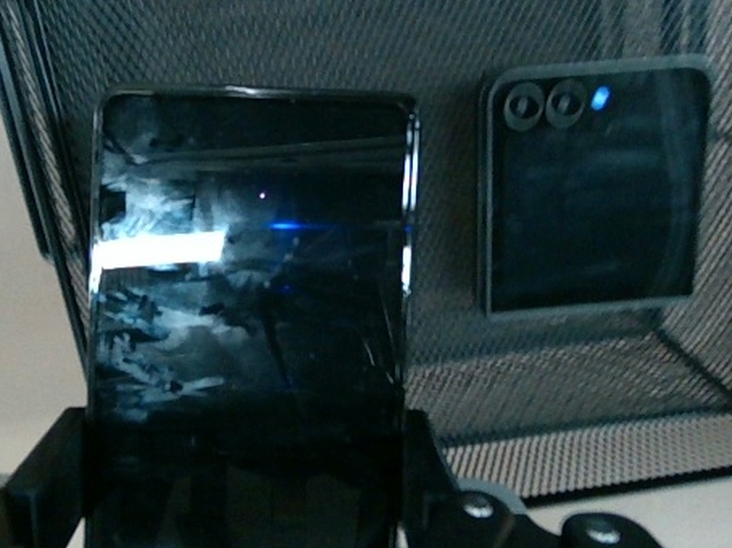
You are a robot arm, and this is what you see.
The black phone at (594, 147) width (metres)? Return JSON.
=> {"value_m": 0.071}
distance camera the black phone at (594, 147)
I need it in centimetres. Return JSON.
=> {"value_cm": 19.5}
